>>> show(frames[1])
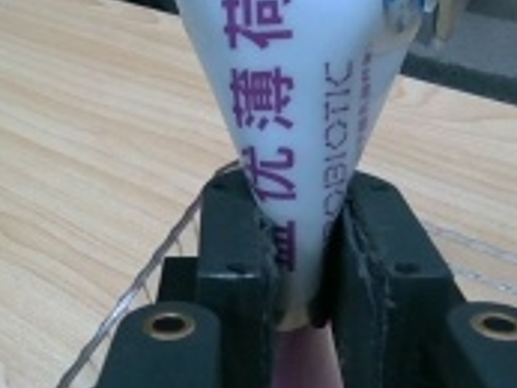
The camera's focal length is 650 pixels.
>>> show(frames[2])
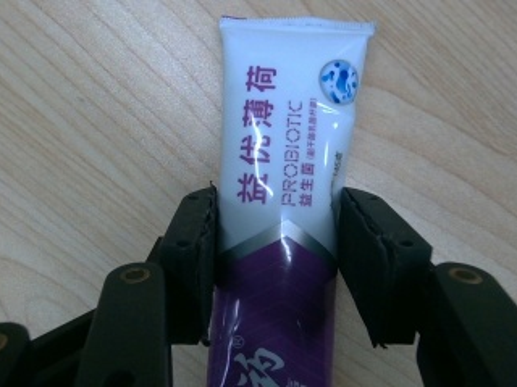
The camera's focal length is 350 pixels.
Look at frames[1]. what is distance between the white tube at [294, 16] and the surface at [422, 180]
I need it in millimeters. 240
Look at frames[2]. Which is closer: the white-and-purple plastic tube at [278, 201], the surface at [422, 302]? surface at [422, 302]
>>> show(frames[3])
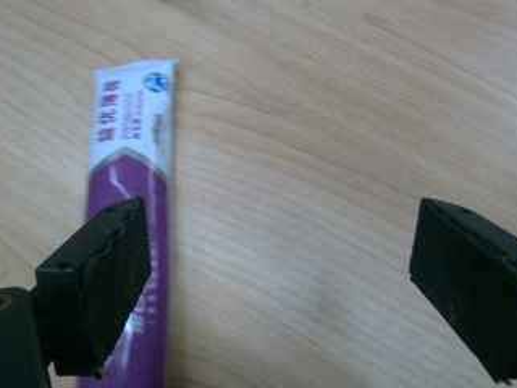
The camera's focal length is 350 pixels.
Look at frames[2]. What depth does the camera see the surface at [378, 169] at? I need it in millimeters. 112
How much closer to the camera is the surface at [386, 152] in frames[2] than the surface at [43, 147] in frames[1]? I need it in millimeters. 222
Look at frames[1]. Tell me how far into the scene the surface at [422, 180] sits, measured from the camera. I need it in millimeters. 300
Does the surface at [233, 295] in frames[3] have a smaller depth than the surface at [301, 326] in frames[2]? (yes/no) No
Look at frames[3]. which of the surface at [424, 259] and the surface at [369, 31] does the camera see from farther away surface at [369, 31]
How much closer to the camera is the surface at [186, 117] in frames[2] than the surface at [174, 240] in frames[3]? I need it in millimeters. 46
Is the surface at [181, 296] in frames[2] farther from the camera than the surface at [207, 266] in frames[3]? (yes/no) No
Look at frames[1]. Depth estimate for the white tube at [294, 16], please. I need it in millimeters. 71
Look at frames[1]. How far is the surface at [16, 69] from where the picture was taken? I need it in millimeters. 388
